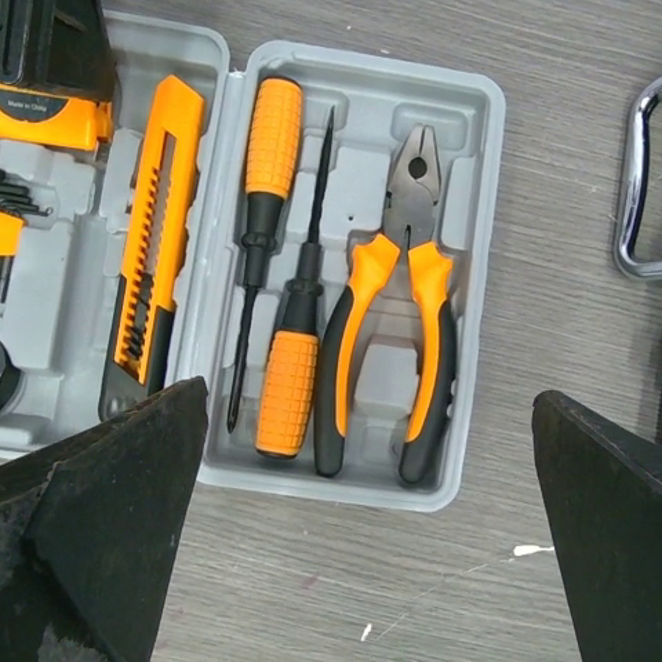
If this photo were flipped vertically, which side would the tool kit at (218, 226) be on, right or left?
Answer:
left
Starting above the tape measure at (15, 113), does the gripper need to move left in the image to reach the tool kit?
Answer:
no
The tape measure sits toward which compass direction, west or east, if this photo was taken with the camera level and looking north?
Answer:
west
